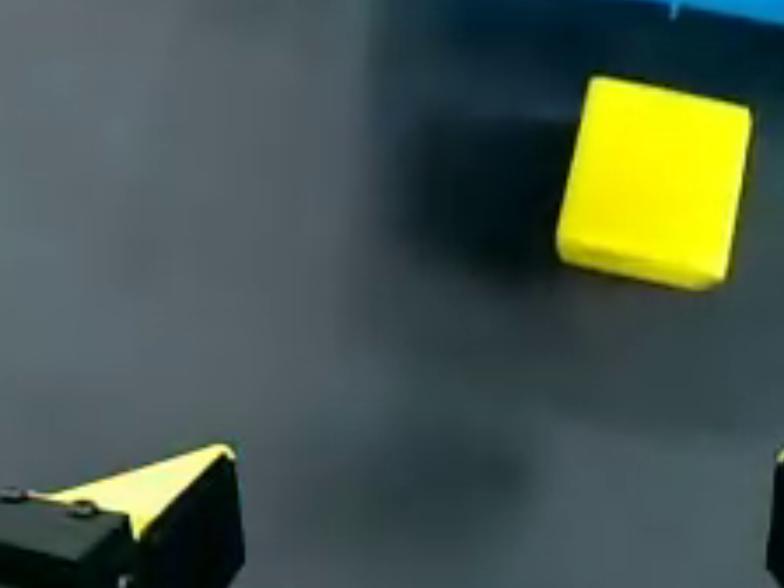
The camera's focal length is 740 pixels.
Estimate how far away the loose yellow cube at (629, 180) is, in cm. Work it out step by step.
True span ≈ 3.1 cm
Edge pixels: (567, 168), (739, 202)
Apparent span = √((739 − 567)² + (202 − 168)²) = 175 px
Distance = focal length × true span ÷ apparent span = 740 × 3.1 ÷ 175 = 13.1 cm
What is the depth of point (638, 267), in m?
0.134
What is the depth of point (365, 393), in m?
0.153
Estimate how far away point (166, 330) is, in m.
0.161
